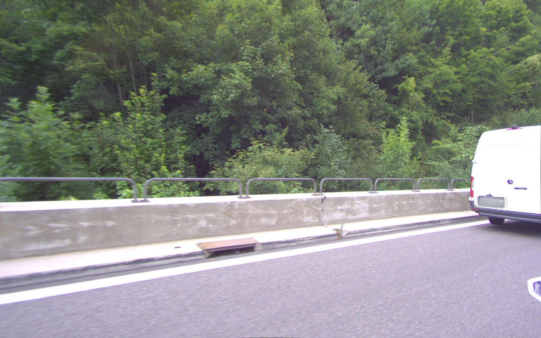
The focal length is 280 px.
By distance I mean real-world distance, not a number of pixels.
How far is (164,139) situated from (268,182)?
5151 mm

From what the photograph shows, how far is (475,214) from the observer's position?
6.53 metres

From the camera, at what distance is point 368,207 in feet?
25.1

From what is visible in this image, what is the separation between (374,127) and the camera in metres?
21.8

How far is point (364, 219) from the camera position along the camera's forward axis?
7426mm

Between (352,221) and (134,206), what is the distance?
5.12 metres

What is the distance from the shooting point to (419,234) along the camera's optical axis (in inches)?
274

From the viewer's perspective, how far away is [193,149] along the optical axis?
12.8 m

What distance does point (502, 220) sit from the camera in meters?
6.01

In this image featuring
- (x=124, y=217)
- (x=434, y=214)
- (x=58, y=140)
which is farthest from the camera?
(x=434, y=214)

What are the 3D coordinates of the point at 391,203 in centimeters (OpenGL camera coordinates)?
(352, -92, -818)

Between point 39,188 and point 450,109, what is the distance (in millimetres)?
34651

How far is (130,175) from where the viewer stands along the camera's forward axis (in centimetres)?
974

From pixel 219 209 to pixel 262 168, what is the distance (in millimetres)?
4144

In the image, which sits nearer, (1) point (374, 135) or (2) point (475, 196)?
(2) point (475, 196)

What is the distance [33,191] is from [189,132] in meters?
6.71

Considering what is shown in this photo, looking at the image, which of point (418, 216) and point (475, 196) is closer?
point (475, 196)

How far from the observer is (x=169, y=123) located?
42.5 feet

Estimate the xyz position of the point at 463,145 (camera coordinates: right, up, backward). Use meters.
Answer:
(4.69, 0.61, -6.83)

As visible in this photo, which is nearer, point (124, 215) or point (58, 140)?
point (124, 215)

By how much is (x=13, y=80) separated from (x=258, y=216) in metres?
10.7

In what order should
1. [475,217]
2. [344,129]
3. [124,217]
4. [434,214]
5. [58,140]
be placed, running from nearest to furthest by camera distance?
[124,217], [475,217], [58,140], [434,214], [344,129]

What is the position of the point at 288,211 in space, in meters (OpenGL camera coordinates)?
(0.37, -0.88, -6.30)
